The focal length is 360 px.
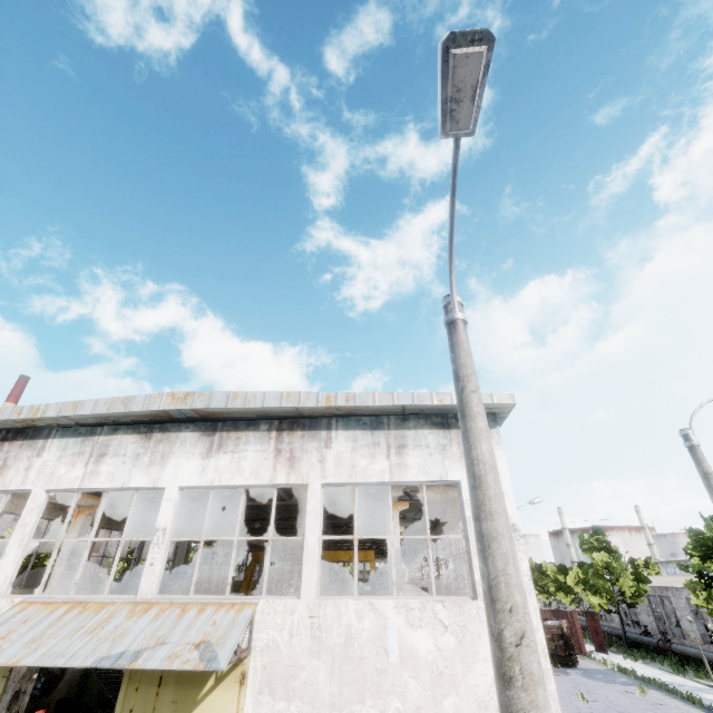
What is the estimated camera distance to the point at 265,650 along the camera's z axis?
7980 millimetres

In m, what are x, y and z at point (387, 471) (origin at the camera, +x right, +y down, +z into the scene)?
(0.84, 3.15, 9.75)

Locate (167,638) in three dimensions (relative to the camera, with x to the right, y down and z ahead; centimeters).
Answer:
(-391, 585, 739)

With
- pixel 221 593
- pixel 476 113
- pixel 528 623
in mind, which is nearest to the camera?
pixel 528 623

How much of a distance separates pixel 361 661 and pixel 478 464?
7.07 m

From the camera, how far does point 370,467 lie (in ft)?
32.3

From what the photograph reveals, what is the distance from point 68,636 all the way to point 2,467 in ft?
20.7

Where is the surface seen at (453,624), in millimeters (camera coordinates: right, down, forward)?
(2160, 5936, 7898)

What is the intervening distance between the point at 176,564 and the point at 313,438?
16199mm

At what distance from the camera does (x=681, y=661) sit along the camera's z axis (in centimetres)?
2831

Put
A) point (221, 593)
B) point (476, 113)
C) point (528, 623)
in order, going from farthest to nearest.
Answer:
point (221, 593)
point (476, 113)
point (528, 623)

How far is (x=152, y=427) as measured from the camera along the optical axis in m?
11.1

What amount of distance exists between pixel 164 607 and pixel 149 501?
1678 cm

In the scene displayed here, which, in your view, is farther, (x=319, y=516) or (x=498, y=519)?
(x=319, y=516)

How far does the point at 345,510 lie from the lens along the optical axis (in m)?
27.2

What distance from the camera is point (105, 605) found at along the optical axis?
8.53 metres

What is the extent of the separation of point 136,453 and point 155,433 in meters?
0.74

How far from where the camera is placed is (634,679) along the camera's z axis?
77.6ft

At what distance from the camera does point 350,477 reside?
384 inches

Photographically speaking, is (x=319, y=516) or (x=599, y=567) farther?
(x=599, y=567)

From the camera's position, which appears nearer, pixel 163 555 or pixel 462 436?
pixel 462 436

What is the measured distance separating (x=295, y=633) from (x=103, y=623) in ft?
14.0

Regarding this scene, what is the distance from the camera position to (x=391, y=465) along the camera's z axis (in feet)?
32.2
